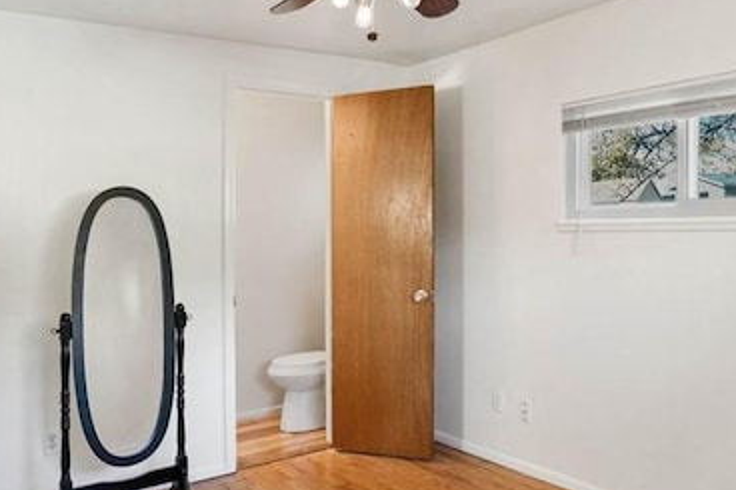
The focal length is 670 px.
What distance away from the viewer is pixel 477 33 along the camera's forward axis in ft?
11.9

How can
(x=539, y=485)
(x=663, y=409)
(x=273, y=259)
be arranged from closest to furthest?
1. (x=663, y=409)
2. (x=539, y=485)
3. (x=273, y=259)

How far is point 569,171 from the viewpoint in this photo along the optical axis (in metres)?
3.35

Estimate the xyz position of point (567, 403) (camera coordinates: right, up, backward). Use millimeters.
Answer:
(1018, -806, -3307)

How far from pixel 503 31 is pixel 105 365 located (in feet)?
8.60

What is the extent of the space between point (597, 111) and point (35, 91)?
265 centimetres

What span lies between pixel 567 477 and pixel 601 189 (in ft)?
4.83

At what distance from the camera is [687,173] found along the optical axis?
9.34 ft

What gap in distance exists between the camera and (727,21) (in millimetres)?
2632

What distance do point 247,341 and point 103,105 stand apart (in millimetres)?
2047

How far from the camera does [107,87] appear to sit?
11.3ft

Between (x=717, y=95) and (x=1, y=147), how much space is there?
3.14 m

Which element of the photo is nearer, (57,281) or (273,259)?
(57,281)

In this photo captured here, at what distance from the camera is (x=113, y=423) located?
10.6ft

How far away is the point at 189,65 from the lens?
12.0ft

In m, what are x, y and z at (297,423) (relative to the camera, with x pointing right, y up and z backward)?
(-0.46, -1.19, -4.47)

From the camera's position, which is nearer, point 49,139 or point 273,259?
point 49,139

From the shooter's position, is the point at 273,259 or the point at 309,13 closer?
the point at 309,13

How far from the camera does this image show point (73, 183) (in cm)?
334

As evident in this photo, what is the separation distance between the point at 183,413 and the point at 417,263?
4.90ft

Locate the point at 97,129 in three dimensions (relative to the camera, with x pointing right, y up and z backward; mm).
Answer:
(-1303, 558, -3401)

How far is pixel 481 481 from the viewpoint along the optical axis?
11.4ft

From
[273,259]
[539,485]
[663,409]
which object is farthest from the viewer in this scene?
[273,259]
